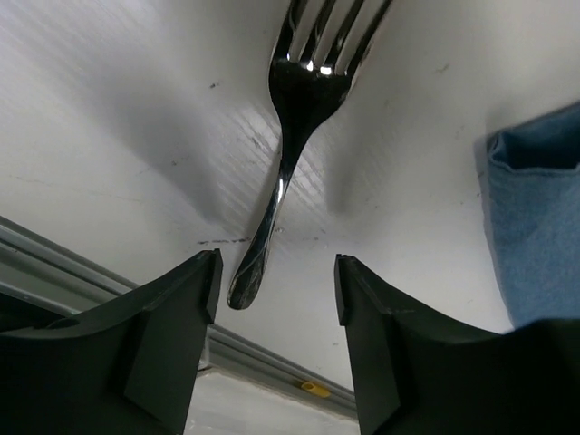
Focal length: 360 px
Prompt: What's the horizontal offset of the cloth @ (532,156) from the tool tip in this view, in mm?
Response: right: 88 millimeters

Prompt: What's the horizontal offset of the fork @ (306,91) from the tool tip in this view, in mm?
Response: right: 11 millimeters

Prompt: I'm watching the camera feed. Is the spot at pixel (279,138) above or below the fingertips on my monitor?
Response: above

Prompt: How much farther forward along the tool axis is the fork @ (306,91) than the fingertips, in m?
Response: 0.017 meters

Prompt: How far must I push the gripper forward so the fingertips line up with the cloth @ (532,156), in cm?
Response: 1.1 centimeters

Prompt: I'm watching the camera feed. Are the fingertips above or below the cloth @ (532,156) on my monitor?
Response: below

